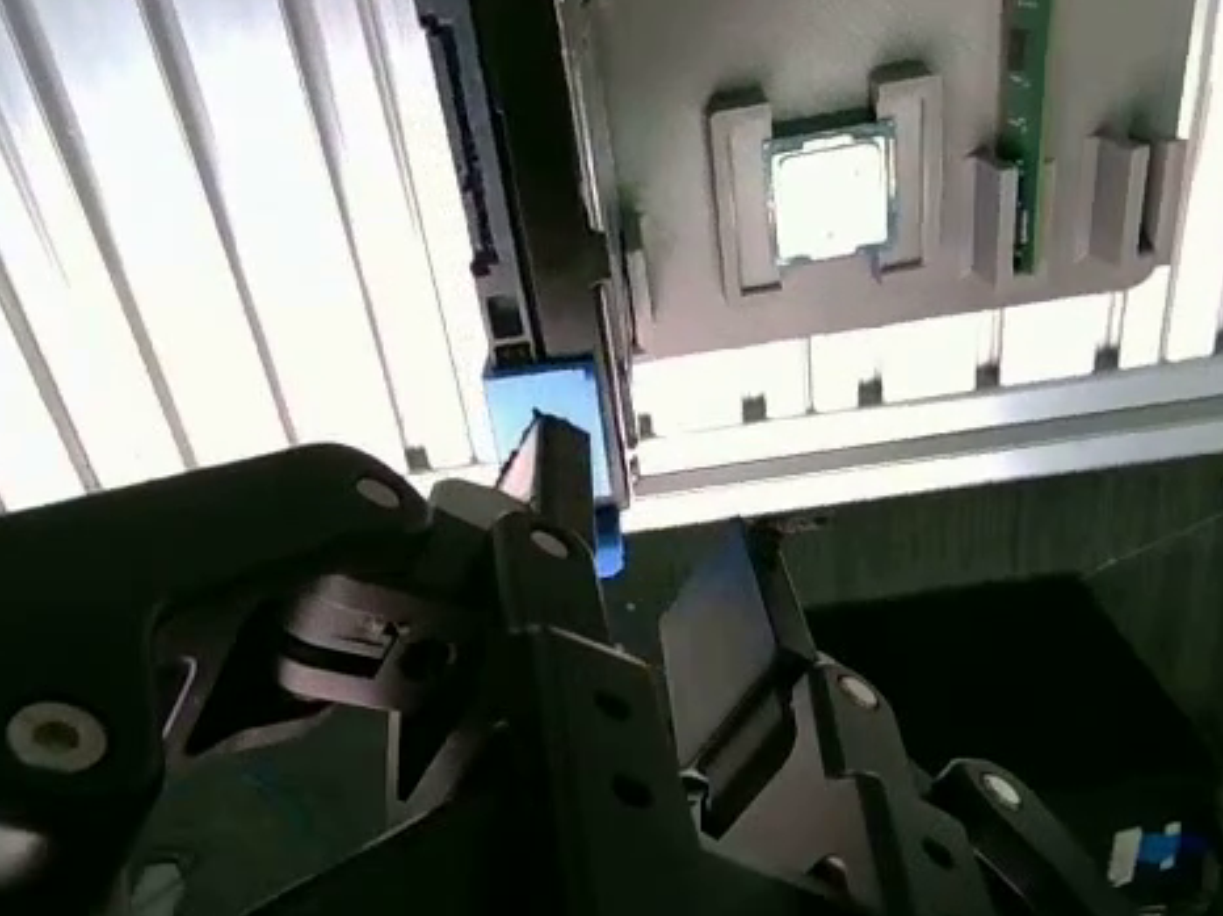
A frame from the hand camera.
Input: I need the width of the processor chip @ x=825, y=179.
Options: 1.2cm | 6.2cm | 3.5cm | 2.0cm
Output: 3.5cm
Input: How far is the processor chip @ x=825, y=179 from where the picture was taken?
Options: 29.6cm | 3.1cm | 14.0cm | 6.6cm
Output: 29.6cm
